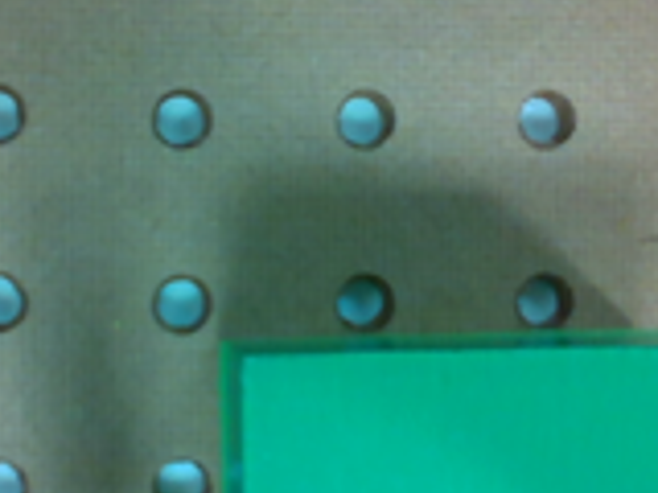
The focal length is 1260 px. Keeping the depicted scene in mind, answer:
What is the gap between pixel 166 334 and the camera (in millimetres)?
166

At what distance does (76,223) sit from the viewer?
6.44 inches

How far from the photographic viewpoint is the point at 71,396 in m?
0.164

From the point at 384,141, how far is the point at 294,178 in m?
0.013

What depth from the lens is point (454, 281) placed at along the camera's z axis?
17.3cm

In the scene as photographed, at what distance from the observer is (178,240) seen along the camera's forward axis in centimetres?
16.6

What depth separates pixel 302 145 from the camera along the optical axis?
16.9 cm

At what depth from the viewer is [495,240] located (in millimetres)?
174

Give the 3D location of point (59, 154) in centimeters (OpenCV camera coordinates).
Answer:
(-3.5, -1.2, 16.3)

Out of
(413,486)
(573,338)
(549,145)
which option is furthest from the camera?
(549,145)

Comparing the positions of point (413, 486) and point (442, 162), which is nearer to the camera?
point (413, 486)

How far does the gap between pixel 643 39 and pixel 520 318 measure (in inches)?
1.62

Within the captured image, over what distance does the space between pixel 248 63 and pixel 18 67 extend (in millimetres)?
30

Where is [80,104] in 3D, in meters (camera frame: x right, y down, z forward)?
(-0.033, -0.019, 0.163)

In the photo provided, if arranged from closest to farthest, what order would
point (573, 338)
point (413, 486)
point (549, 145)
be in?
point (413, 486) < point (573, 338) < point (549, 145)

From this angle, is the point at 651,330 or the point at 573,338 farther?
the point at 651,330

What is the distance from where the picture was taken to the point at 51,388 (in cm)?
16.4

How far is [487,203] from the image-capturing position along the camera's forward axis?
0.173 meters

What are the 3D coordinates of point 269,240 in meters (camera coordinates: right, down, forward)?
(-0.008, -0.001, 0.168)

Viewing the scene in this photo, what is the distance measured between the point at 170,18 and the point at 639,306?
0.075m
